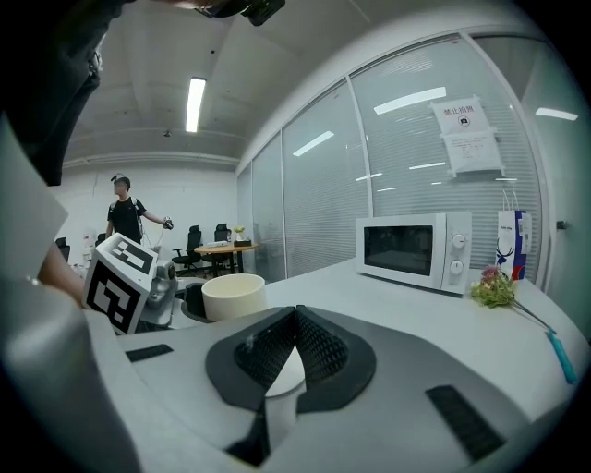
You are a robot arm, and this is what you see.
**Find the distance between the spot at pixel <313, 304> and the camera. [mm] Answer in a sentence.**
The spot at pixel <313, 304> appears at a camera distance of 376 mm.

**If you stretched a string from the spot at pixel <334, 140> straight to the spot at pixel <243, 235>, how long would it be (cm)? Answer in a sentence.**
The distance of the spot at pixel <334, 140> from the spot at pixel <243, 235> is about 181.8 cm.

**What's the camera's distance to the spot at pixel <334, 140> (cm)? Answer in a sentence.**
The spot at pixel <334, 140> appears at a camera distance of 101.3 cm.

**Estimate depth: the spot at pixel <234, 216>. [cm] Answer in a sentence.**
Seen from the camera, the spot at pixel <234, 216> lies at a depth of 323.3 cm.

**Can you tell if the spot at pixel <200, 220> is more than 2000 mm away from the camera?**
Yes

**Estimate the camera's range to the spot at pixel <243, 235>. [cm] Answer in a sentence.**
Relative to the camera, the spot at pixel <243, 235> sits at a depth of 216.8 cm.

